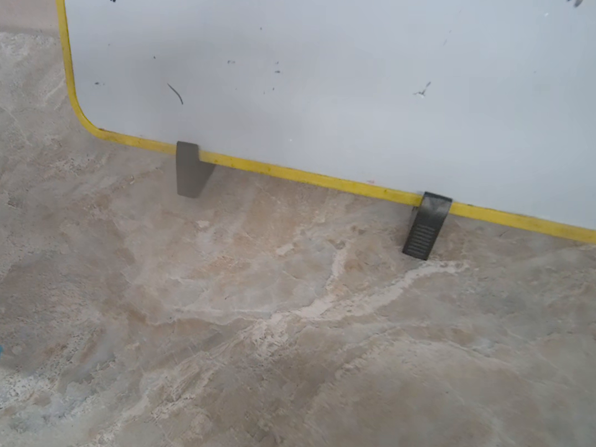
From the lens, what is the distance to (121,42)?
22.0cm

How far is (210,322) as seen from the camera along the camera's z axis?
0.193 metres

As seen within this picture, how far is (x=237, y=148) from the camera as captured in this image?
0.741 ft

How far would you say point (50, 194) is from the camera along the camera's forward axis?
0.827ft

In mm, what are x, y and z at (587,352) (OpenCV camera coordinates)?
(131, 56, 183)

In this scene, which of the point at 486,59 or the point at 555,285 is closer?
the point at 486,59

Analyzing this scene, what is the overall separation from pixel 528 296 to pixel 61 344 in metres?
0.246

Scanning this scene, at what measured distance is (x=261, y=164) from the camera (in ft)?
0.740

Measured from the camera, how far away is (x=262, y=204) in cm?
24.1

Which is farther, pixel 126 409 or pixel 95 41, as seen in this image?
pixel 95 41

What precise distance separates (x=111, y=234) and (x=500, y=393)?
0.747 feet

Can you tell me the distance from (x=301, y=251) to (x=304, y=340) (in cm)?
5.1

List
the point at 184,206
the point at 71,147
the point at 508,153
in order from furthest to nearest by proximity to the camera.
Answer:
the point at 71,147 > the point at 184,206 > the point at 508,153

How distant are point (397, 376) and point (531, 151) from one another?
11.4 cm

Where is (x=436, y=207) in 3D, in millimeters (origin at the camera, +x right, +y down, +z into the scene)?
(66, -6, 195)

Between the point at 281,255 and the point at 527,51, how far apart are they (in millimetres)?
140

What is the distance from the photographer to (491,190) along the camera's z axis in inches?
7.82

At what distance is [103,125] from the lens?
0.245 metres

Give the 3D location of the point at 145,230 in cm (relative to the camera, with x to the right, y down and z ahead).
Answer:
(-9.9, 0.5, 23.0)

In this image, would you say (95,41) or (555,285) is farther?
(95,41)

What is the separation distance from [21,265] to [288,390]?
0.604 feet

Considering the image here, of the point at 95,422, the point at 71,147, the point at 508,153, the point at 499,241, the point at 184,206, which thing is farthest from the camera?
the point at 71,147

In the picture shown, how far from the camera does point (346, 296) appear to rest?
0.661ft
